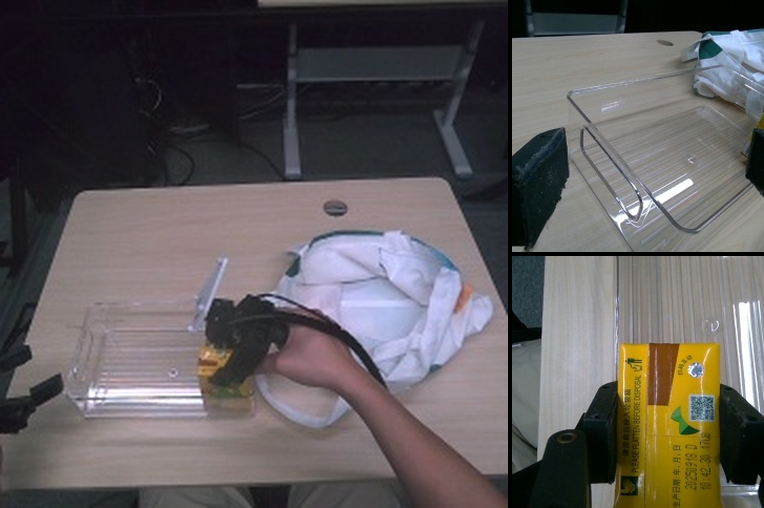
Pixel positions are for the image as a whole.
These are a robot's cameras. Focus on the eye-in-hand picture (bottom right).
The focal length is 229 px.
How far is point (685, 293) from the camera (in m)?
0.23
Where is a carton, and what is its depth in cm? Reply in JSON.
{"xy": [669, 418], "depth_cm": 7.1}
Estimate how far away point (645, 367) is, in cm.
7.4
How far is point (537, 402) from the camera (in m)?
0.30
